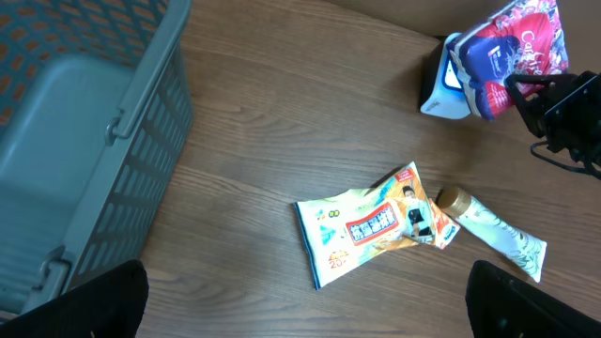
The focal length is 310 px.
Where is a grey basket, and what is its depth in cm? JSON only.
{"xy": [97, 103], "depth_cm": 47.4}
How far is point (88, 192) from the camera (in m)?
0.228
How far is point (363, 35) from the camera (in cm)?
57.9
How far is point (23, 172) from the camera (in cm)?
44.4
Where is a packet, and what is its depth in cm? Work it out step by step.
Location: (366, 222)
Opposite edges: (306, 245), (433, 203)
Size in pixels = sqrt((433 - 306)^2 + (245 - 203)^2) = 134 px
Real size: about 21.4 cm
Depth = focal length * real size / size in pixels = 310 * 21.4 / 134 = 49.5 cm
